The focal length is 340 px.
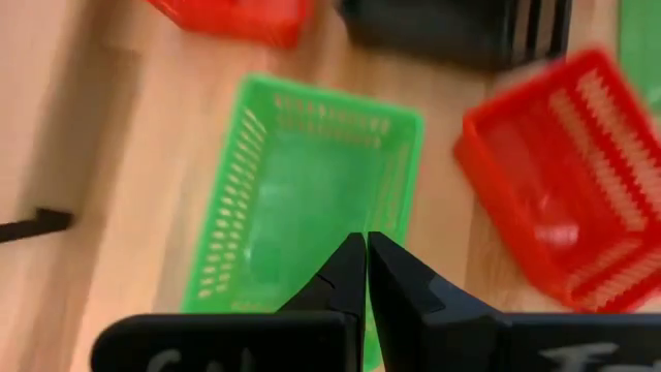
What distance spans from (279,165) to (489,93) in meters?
0.177

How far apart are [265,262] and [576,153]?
25.7 cm

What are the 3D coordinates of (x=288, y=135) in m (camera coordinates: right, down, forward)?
(-0.034, -0.040, 0.252)

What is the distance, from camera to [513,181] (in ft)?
0.852

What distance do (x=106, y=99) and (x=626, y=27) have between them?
0.423 m

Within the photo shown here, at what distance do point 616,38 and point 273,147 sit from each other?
30.4 cm

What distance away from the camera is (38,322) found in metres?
0.225

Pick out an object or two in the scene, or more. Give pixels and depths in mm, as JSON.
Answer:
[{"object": "green basket", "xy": [309, 196], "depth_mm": 248}]

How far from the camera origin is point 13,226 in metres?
0.188

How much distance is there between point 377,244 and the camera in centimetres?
9.5

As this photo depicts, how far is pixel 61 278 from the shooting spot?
0.751 ft

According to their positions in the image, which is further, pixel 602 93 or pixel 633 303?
pixel 602 93

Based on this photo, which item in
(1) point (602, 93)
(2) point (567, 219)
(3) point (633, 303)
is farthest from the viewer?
(2) point (567, 219)

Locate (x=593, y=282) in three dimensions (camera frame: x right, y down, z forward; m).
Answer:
(0.184, 0.066, 0.234)

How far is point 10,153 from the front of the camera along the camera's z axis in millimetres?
221

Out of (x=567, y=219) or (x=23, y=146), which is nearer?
(x=23, y=146)

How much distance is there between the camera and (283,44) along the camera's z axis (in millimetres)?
257

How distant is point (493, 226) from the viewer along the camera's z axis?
0.256 m
